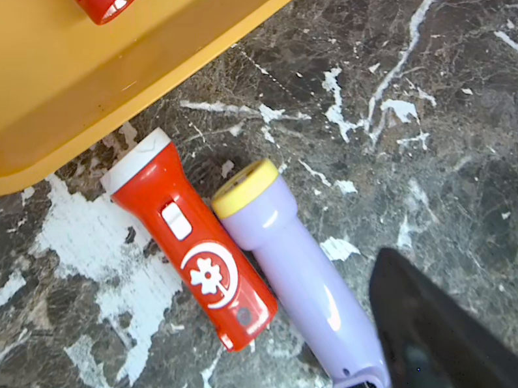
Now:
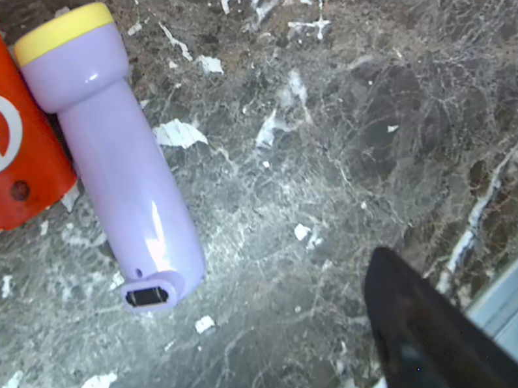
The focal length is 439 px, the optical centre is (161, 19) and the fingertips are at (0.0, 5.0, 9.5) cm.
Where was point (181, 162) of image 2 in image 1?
[343, 272]
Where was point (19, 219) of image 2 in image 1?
[245, 341]
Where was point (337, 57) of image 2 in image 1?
[443, 162]
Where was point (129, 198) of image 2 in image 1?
[324, 310]
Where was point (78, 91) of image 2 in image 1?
[269, 231]
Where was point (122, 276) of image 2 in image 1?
[326, 378]
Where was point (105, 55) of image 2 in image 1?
[281, 200]
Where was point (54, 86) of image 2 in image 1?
[250, 230]
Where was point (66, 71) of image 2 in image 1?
[258, 217]
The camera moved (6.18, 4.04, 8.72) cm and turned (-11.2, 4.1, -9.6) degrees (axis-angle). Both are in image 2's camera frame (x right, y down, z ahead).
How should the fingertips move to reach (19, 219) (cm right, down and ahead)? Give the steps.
Same point in image 1: (245, 341)
Lens distortion: small
Without the rotation = (245, 341) rotated by (11.2, -4.1, 9.6) degrees = (164, 229)
Disparity in x = 164 − 19 = 145 px
Pixels from centre = 164 − 161 = 3 px
Depth = (focal length × move right − pixels from centre × move ahead) ÷ disparity = (439 × 6.18 − 3 × 8.72) ÷ 145 = (2713.02 − 26.16) ÷ 145 = 2686.86 ÷ 145 = 18.5 cm
Right of the camera ≈ -6.0 cm
Down from the camera ≈ 7.9 cm
From the fingertips = (right, down, depth) − fingertips = (-6.0, 7.9, 18.5) − (0.0, 5.0, 9.5) = (-6.0, 2.9, 9.0) cm
Between the fingers? no
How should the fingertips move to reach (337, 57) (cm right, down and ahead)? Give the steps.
Same point in image 1: (443, 162)
Lens distortion: small, but non-square pixels can throw off triangulation
Estimated depth ≈ 24.6 cm
Right of the camera = (x − centre x) × depth ÷ focal length = (337 − 161) × 24.6 ÷ 439 = 9.9 cm
Down from the camera = (y − centre y) × depth ÷ focal length = (57 − 19) × 24.6 ÷ 439 = 2.1 cm
From the fingertips = (right, down, depth) − fingertips = (9.9, 2.1, 24.6) − (0.0, 5.0, 9.5) = (9.9, -2.9, 15.1) cm
Between the fingers? no
